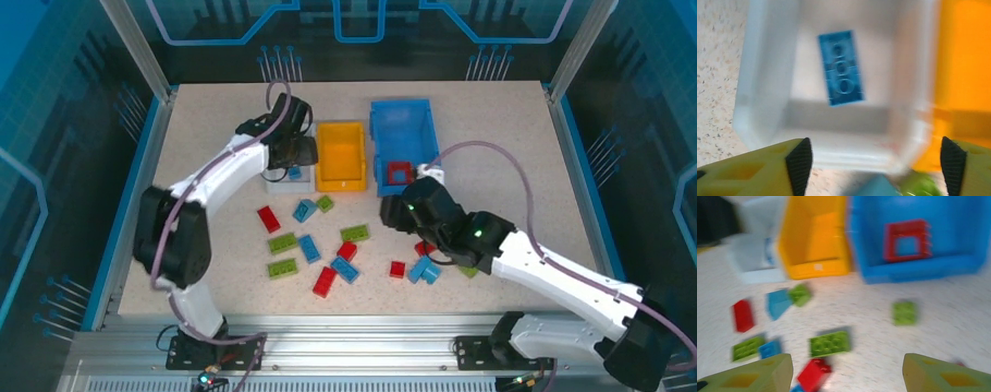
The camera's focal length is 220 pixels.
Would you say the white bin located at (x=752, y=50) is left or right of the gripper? left
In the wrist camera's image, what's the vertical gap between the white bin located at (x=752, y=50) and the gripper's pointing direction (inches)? 1 inch up
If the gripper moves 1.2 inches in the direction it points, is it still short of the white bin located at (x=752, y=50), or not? yes
